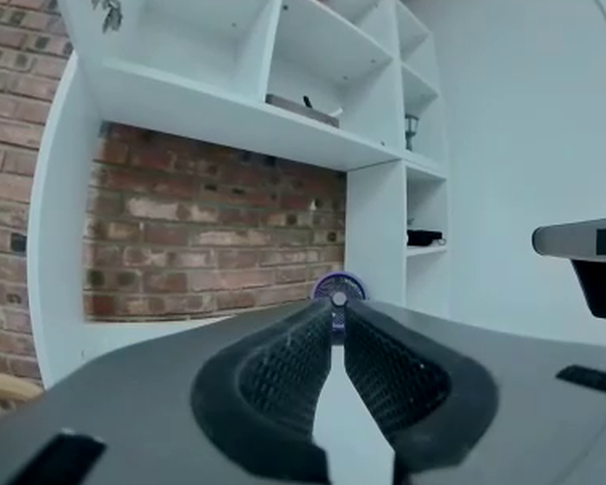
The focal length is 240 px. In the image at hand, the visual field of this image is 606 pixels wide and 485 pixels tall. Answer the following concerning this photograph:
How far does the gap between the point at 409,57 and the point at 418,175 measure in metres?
0.593

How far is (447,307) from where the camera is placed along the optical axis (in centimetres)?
76.2

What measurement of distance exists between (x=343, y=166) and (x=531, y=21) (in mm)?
993

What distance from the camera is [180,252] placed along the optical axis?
1.973 feet

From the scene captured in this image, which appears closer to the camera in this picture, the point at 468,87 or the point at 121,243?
the point at 121,243

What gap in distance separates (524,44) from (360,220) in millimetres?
955

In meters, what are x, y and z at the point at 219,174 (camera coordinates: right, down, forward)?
(-0.229, -0.176, 0.627)

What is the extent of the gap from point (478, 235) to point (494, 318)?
301 mm

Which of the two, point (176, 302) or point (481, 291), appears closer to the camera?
point (176, 302)

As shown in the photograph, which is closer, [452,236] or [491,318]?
[491,318]

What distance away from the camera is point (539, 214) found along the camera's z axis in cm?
57.4

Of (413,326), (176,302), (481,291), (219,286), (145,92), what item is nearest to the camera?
(413,326)

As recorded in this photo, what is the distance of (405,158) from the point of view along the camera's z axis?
587 mm

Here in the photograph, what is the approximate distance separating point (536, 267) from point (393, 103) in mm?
704

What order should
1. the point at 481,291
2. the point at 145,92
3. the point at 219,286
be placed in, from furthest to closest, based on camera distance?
the point at 481,291, the point at 219,286, the point at 145,92

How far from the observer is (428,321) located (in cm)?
8.1

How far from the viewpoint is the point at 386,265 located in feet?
2.112

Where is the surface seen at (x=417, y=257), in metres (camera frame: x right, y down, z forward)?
(0.409, 0.069, 0.836)

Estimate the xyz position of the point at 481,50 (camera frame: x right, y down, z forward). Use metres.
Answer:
(0.736, -0.760, 0.629)

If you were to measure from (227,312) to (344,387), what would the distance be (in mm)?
372

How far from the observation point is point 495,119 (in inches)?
25.36

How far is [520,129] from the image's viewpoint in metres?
0.583

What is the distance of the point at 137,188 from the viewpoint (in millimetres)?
523
